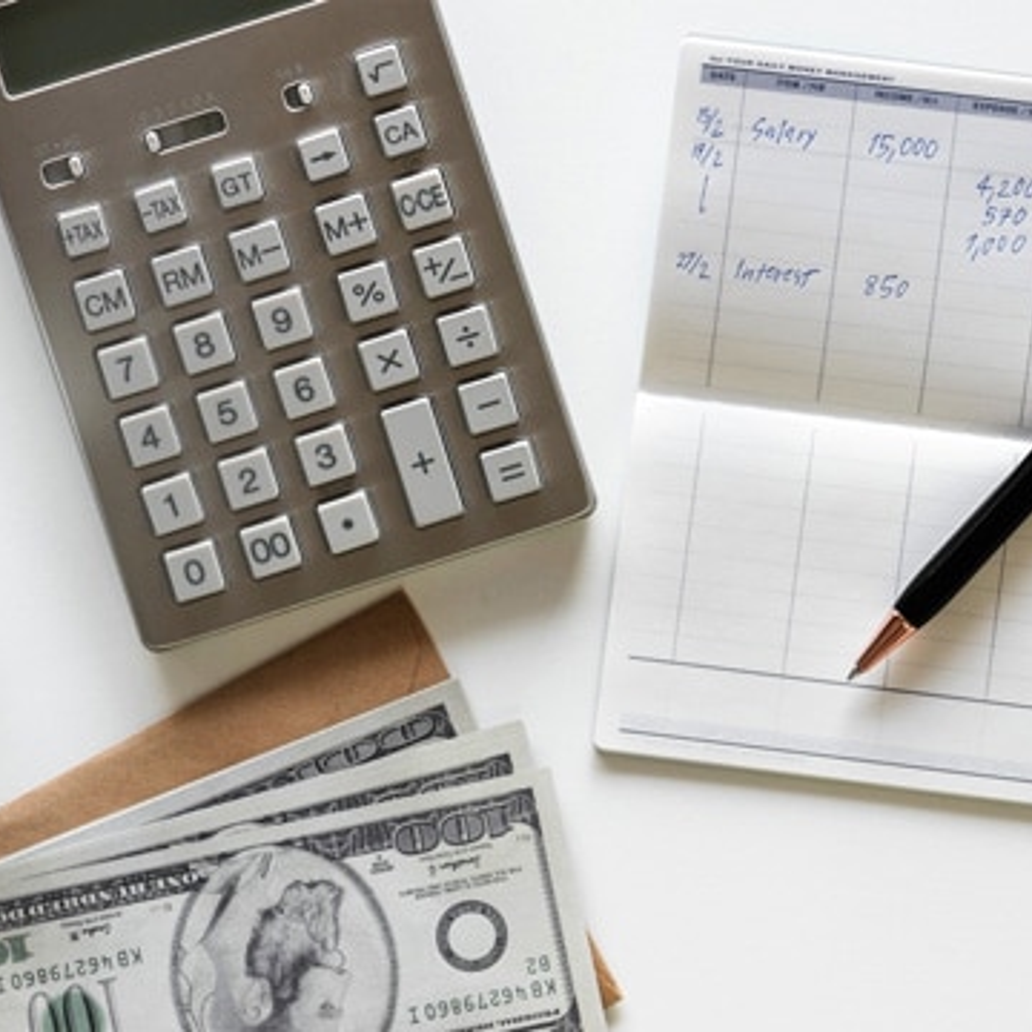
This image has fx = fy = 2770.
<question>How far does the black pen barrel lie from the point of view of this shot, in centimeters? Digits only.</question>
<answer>62.4</answer>
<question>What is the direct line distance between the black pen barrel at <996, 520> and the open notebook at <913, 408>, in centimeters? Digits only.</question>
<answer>3.3</answer>
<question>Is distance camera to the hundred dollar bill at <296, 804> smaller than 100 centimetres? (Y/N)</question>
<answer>Y</answer>
